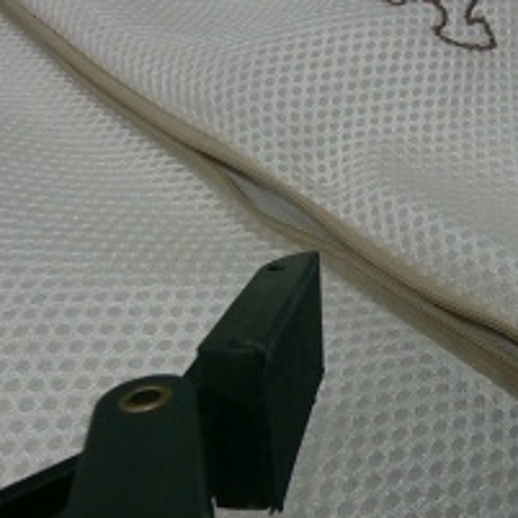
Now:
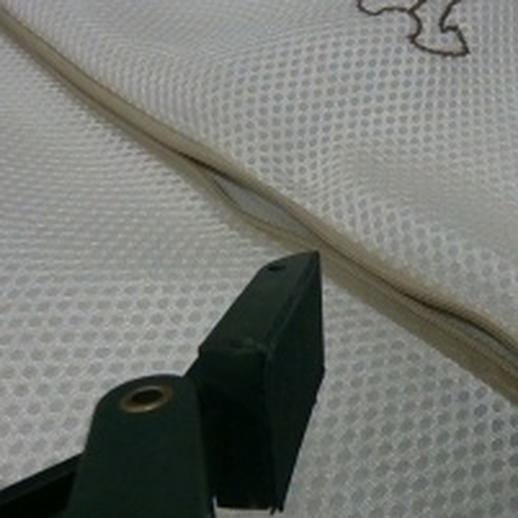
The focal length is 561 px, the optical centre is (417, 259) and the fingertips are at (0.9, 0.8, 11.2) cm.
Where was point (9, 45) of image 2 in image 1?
[13, 31]
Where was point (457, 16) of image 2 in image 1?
[484, 8]
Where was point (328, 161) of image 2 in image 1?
[349, 158]
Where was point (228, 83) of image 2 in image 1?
[244, 75]
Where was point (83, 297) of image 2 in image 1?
[92, 303]
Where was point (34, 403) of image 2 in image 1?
[41, 418]
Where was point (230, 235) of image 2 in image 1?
[246, 237]
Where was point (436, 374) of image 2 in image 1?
[450, 377]
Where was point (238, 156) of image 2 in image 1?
[254, 153]
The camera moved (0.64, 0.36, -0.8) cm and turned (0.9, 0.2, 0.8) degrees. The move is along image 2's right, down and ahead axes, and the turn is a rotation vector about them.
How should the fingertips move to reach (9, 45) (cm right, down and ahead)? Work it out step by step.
Match in image 1: (13, 31)
Lens distortion: small
Without the rotation = (13, 31) rotated by (-0.9, -0.2, -0.8) degrees = (9, 46)
Shift in y = 46 - 45 = 1 px, too small to triangulate
Depth ≈ 20.9 cm
Right of the camera ≈ -15.4 cm
Down from the camera ≈ -8.1 cm
From the fingertips = (right, down, depth) - fingertips = (-15.4, -8.1, 20.9) - (0.9, 0.8, 11.2) = (-16.3, -8.9, 9.7) cm
Would closing now pinch that exact spot? no
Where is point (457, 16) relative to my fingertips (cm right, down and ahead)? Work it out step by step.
Match in image 1: (484, 8)
Lens distortion: small
Without the rotation = (484, 8) rotated by (-0.9, -0.2, -0.8) degrees = (478, 18)
Shift in x = 478 - 457 = 21 px
Pixels from centre = 478 - 417 = 61 px
Depth = (focal length × move right - pixels from centre × move ahead) / shift = (561 × 0.64 - 61 × (-0.8)) / 21 = (359.04 - (-48.8)) / 21 = 407.84 / 21 = 19.4 cm
Right of the camera = (x - centre x) × depth / focal length = (457 - 417) × 19.4 / 561 = 1.4 cm
Down from the camera = (y - centre y) × depth / focal length = (16 - 259) × 19.4 / 561 = -8.4 cm
From the fingertips = (right, down, depth) - fingertips = (1.4, -8.4, 19.4) - (0.9, 0.8, 11.2) = (0.5, -9.2, 8.2) cm
Would closing now pinch that exact spot? no
